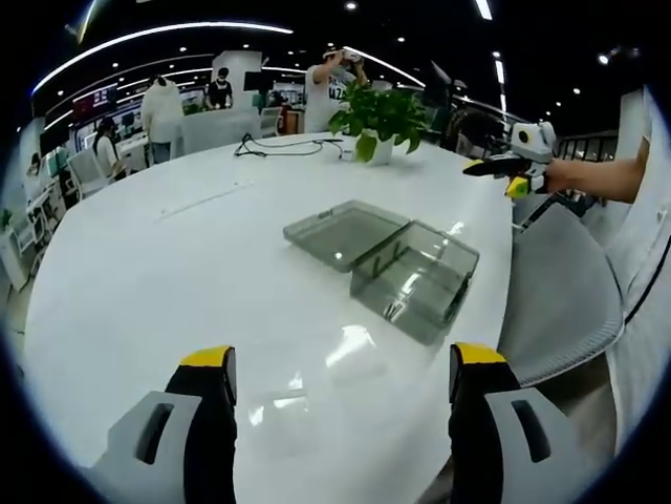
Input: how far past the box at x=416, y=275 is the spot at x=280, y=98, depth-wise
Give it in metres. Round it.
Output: 3.83
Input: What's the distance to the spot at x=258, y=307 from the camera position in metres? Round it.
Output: 0.22
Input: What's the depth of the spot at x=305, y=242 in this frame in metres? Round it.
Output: 0.27
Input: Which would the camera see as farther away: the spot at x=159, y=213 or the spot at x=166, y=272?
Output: spot at x=159, y=213
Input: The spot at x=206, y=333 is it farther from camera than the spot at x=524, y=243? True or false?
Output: False
